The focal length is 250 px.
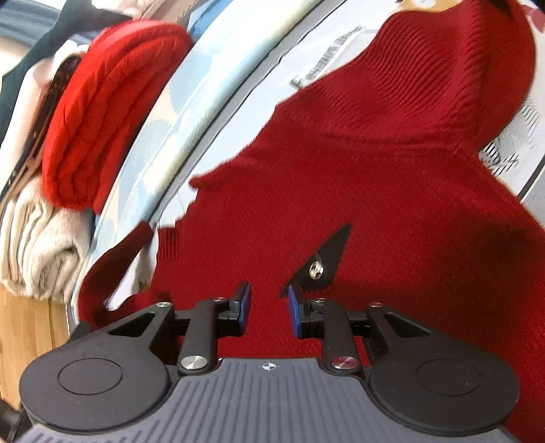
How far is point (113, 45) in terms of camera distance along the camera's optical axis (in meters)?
0.379

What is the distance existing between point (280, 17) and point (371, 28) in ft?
0.550

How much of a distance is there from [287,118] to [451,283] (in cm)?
20.5

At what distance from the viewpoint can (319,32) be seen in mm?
270

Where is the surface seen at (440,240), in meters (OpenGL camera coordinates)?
(0.116, -0.008, -0.147)

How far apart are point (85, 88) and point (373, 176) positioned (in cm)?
59.1

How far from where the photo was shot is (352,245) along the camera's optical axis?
192 millimetres

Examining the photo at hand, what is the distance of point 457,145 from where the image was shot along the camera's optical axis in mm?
133

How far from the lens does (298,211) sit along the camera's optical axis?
22.9cm

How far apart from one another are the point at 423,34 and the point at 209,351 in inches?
10.38

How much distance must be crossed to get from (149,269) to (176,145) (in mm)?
216

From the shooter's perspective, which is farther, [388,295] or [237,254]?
[237,254]

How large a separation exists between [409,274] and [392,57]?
0.189 m

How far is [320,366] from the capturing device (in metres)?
0.057

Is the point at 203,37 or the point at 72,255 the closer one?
the point at 203,37

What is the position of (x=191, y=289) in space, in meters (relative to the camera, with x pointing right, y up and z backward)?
(-0.097, -0.075, -0.302)

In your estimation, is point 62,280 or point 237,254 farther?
point 62,280

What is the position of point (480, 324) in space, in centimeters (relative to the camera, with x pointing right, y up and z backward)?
(13.9, -6.4, -11.9)

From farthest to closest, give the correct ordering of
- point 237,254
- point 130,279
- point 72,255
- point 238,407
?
1. point 72,255
2. point 130,279
3. point 237,254
4. point 238,407

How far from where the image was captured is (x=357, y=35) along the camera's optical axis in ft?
0.758

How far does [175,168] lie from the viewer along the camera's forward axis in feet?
1.321

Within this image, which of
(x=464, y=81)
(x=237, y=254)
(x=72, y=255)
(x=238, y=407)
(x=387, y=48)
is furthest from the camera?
(x=72, y=255)

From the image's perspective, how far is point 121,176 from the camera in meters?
0.586
